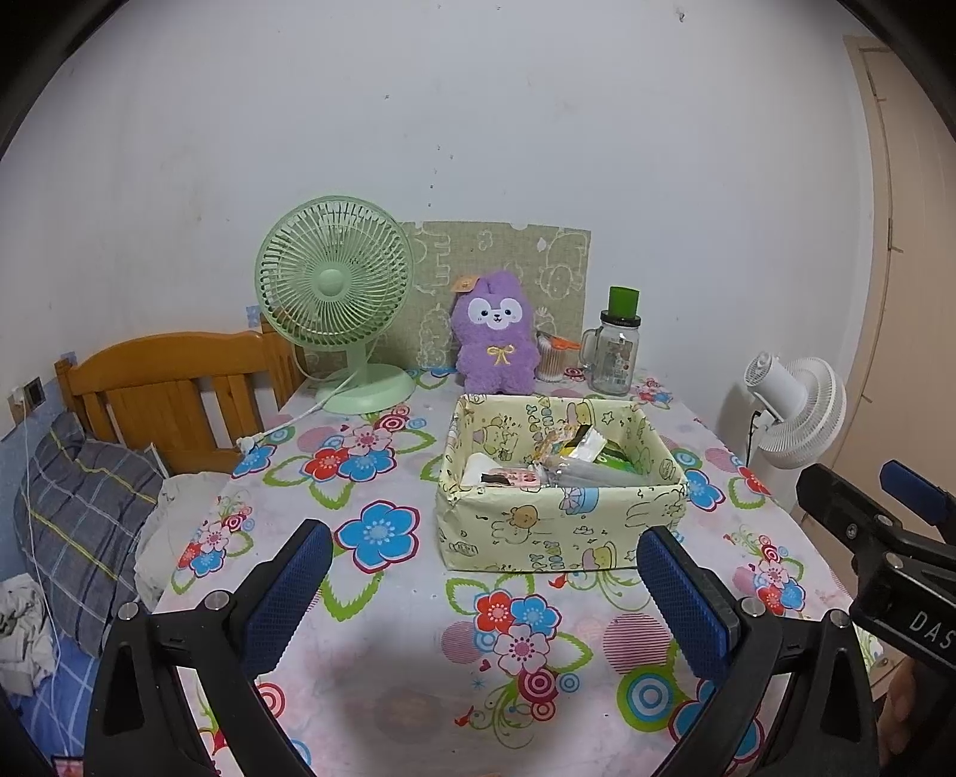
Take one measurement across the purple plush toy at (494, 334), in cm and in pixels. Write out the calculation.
Physical span ≈ 12.3 cm
Endpoints: (458, 339), (532, 330)
Span in pixels = sqrt((532 - 458)^2 + (339 - 330)^2) = 75 px
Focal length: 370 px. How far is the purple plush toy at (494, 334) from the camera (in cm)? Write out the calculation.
Depth = focal length * physical span / span in pixels = 370 * 12.3 / 75 = 60.7 cm
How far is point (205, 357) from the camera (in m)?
0.61
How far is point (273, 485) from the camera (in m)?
0.38
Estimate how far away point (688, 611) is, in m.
0.07
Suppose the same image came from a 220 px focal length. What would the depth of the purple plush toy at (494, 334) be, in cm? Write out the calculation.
Depth = focal length * physical span / span in pixels = 220 * 12.3 / 75 = 36.1 cm
